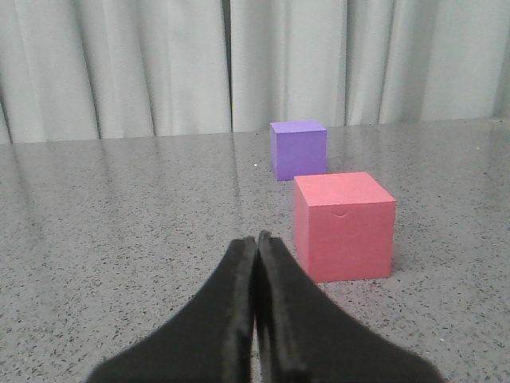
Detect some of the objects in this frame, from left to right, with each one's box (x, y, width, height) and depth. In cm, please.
- white curtain: [0, 0, 510, 142], 65.7 cm
- purple block: [270, 120, 57, 60], 45.9 cm
- red block: [294, 172, 101, 110], 26.3 cm

